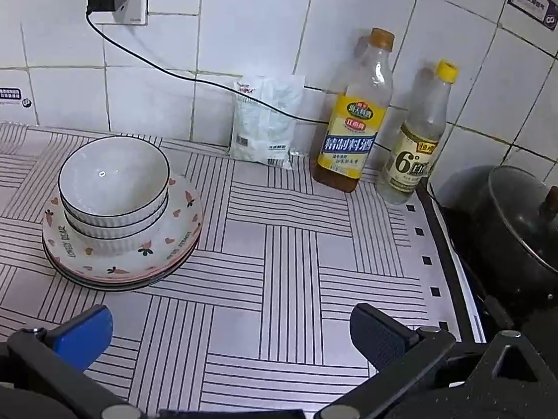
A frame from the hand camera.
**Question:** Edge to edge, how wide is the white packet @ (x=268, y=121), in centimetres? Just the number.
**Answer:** 9.3

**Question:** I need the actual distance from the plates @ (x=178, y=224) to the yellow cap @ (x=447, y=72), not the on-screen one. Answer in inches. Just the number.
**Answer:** 16.3

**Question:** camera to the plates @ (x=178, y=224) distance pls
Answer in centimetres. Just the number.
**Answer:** 44.9

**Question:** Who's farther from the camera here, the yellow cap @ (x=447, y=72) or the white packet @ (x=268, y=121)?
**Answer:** white packet

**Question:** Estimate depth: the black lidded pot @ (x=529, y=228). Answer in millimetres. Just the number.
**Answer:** 468

